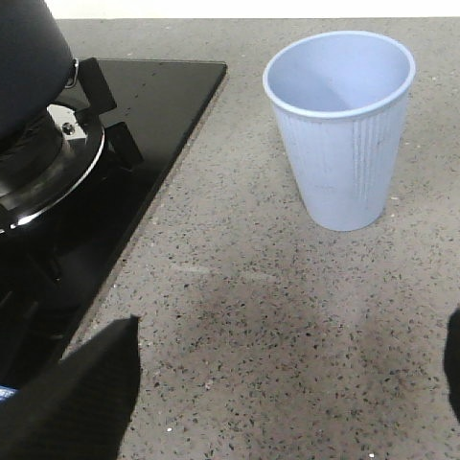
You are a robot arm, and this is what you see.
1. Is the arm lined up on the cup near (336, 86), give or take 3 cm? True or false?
false
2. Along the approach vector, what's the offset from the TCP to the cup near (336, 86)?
To be level with the cup near (336, 86), the gripper must still advance 21.2 cm.
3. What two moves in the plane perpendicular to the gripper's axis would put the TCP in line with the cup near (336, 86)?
In gripper coordinates, pointing the fingers straight at the cup near (336, 86) calls for a shift of 2.9 cm right and 4.5 cm up.
